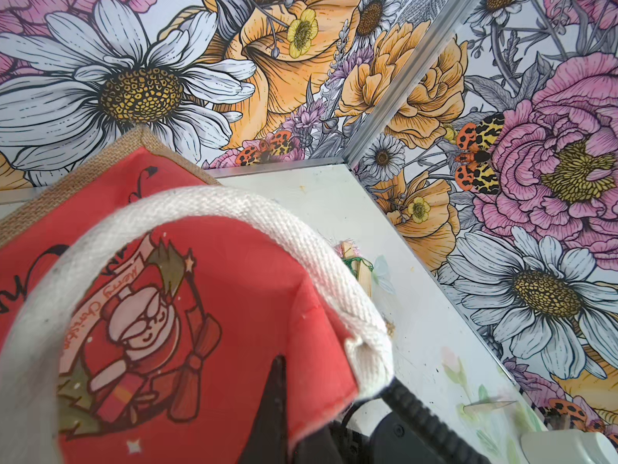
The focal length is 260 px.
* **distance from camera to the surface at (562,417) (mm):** 599
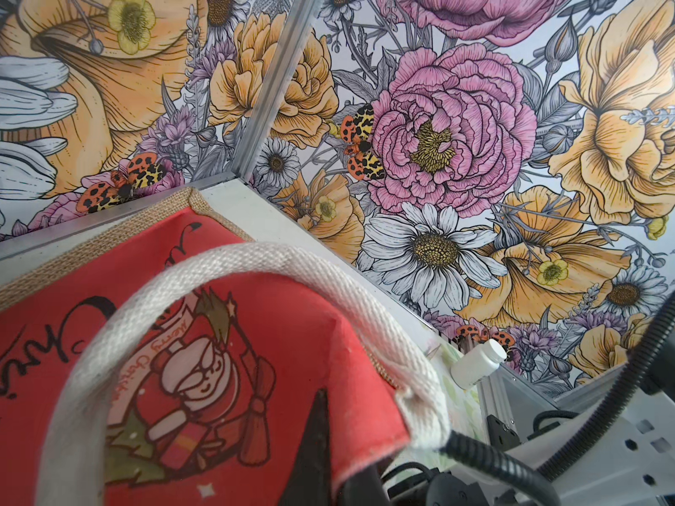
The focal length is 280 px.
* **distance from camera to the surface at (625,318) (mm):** 651
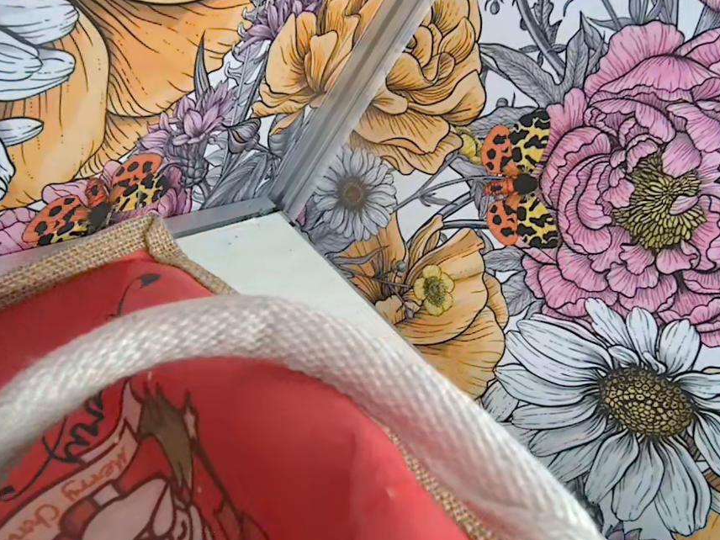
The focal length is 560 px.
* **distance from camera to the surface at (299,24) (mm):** 585
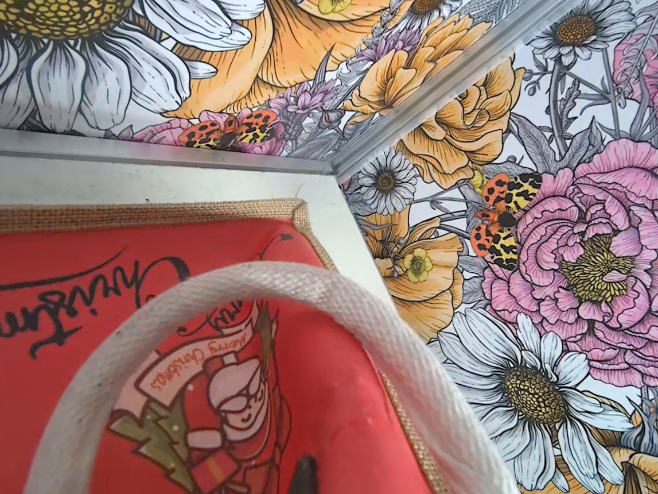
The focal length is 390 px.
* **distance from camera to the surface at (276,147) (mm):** 637
